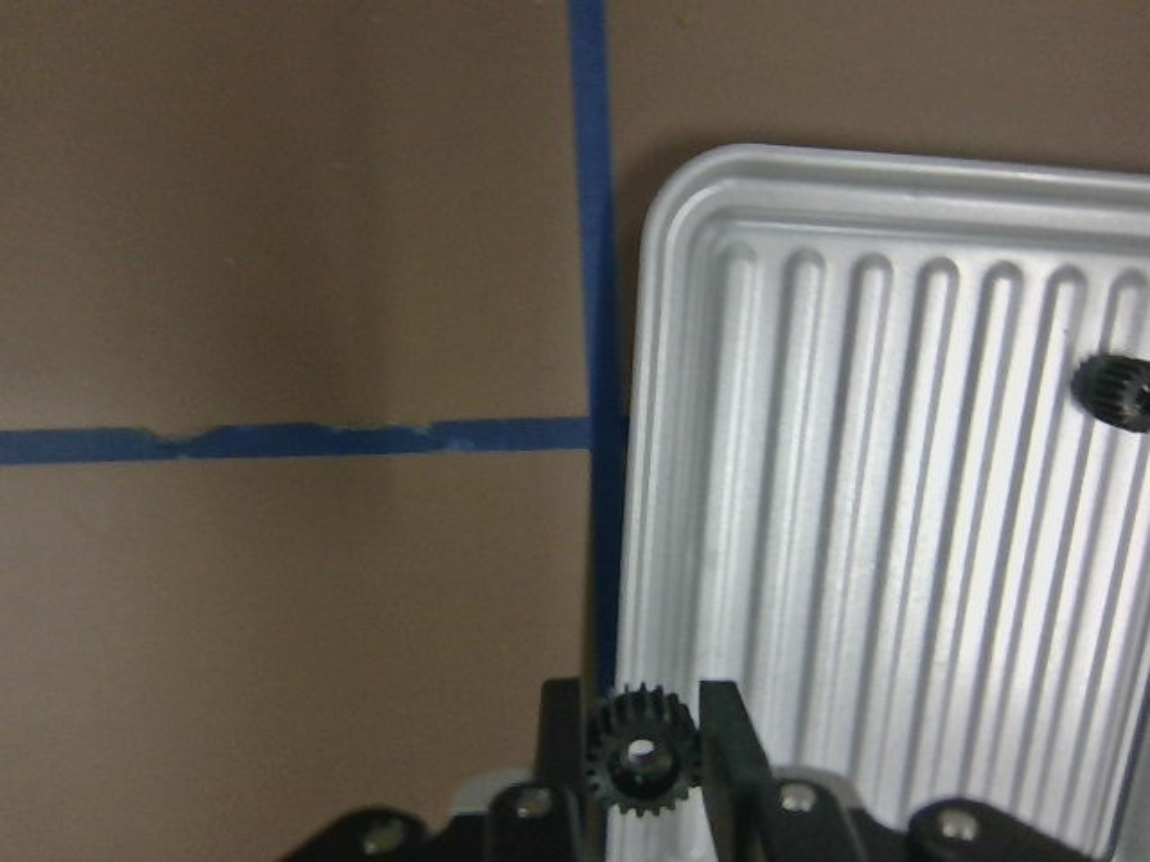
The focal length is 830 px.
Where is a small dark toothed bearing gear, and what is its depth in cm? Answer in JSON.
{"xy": [644, 762], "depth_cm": 15.1}
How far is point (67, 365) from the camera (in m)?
0.244
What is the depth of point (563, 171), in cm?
24.1
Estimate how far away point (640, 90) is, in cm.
23.7
